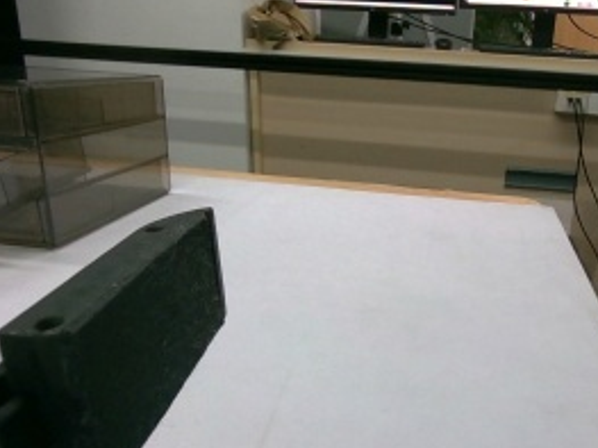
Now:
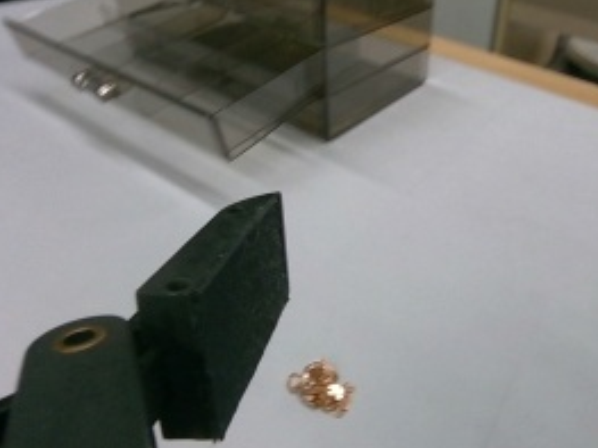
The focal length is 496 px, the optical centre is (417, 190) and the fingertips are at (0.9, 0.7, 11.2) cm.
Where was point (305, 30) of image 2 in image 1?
[13, 123]
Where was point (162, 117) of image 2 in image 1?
out of view
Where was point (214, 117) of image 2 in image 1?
out of view
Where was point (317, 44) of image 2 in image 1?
[29, 141]
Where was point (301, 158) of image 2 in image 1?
[17, 267]
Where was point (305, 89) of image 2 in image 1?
[17, 194]
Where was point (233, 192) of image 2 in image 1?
out of view
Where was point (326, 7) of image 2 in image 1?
[36, 101]
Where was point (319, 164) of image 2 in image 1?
[43, 270]
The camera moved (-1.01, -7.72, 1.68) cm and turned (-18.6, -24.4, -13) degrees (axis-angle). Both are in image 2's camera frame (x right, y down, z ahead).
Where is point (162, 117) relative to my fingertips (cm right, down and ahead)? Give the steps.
Match in image 1: out of view, so can't triangulate
Estimated depth ≈ 29.4 cm
Right of the camera = (x - centre x) · depth / focal length = (162 - 417) · 29.4 / 496 = -15.1 cm
Down from the camera = (y - centre y) · depth / focal length = (117 - 190) · 29.4 / 496 = -4.3 cm
Offset = (right, down, depth) - fingertips = (-15.1, -4.3, 29.4) - (0.9, 0.7, 11.2) = (-16.0, -5.0, 18.2) cm
Between the fingers? no
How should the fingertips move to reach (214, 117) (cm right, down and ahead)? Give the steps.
Match in image 1: out of view, so can't triangulate
Estimated depth ≈ 26.4 cm
Right of the camera = (x - centre x) · depth / focal length = (214 - 417) · 26.4 / 496 = -10.8 cm
Down from the camera = (y - centre y) · depth / focal length = (117 - 190) · 26.4 / 496 = -3.9 cm
Offset = (right, down, depth) - fingertips = (-10.8, -3.9, 26.4) - (0.9, 0.7, 11.2) = (-11.7, -4.6, 15.2) cm
Between the fingers? no
